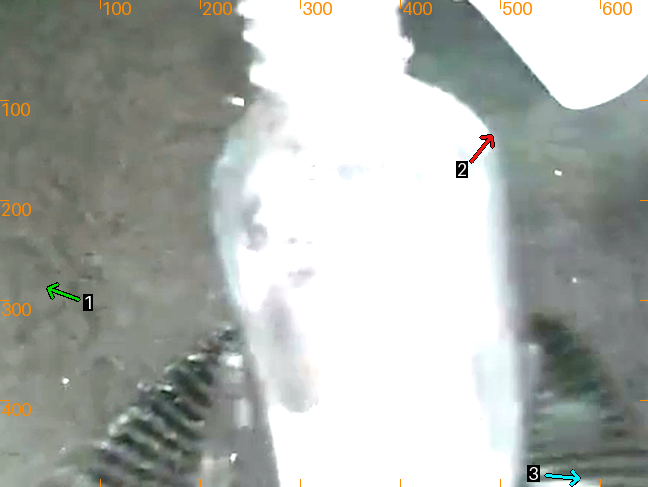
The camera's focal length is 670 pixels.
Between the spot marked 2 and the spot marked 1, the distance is 3.5 inches.
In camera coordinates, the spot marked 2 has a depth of 4.5 inches.
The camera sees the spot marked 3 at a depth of 3.3 inches.
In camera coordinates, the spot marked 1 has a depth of 5.2 inches.
